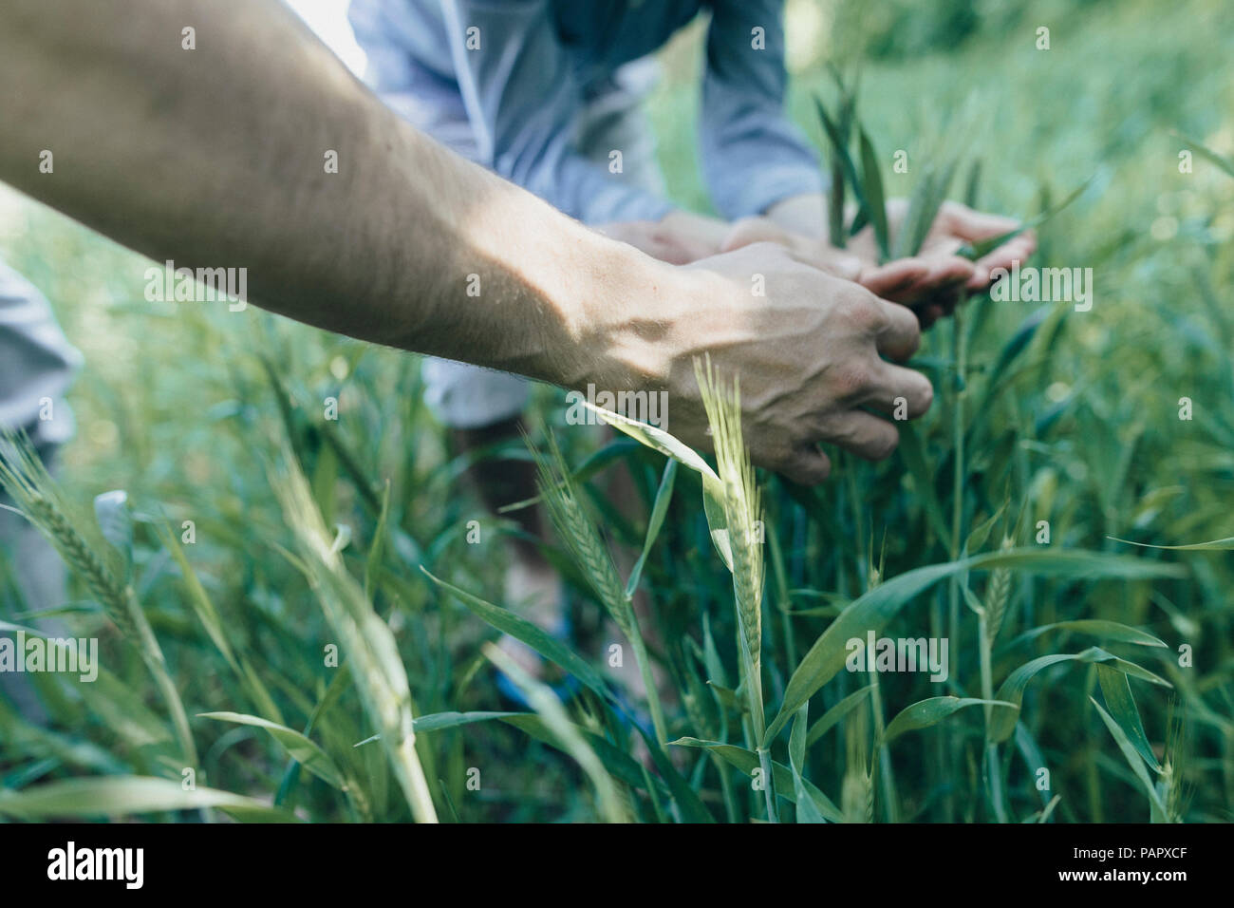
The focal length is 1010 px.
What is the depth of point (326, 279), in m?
0.520
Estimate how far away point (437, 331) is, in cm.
57.2
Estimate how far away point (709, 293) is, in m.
0.635
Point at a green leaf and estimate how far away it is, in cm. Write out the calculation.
Pixel: (925, 578)
Edges: (789, 678), (1177, 567)
Span in the image = sqrt((1177 - 789)^2 + (678 - 567)^2) = 404 px
Physical span: about 20.0 cm
Distance = focal length * physical span / span in the image = 1010 * 20.0 / 404 = 50.0 cm
